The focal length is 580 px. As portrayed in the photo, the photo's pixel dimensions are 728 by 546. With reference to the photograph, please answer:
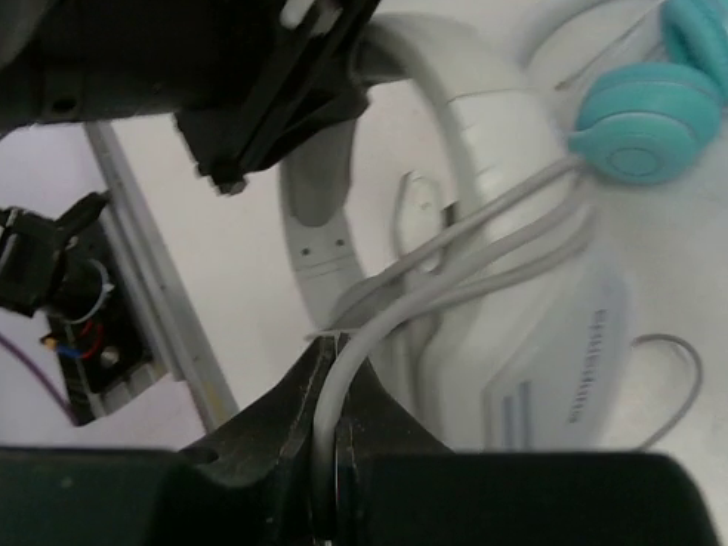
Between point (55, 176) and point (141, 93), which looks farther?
point (55, 176)

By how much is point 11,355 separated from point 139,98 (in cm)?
54.4

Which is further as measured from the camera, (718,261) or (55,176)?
(55,176)

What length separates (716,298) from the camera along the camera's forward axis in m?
0.38

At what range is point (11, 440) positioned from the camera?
560 millimetres

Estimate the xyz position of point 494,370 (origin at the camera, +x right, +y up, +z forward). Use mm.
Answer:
(39, -29, 173)

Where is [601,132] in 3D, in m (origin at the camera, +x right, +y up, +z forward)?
(0.156, 0.092, 0.381)

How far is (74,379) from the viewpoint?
0.55m

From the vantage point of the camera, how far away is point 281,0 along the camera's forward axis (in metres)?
0.16

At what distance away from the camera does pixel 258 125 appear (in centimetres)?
20.4

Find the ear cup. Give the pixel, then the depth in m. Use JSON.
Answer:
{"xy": [645, 125], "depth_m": 0.360}

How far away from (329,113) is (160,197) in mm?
391

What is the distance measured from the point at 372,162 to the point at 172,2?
1.180 ft

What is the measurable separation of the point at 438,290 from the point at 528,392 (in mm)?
46

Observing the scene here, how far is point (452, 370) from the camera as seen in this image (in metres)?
0.17

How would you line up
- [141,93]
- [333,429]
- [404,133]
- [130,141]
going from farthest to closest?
[130,141] → [404,133] → [141,93] → [333,429]

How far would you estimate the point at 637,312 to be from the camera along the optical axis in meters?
0.39

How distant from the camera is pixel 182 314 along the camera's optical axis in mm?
537

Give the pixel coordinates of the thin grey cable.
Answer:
(333, 409)
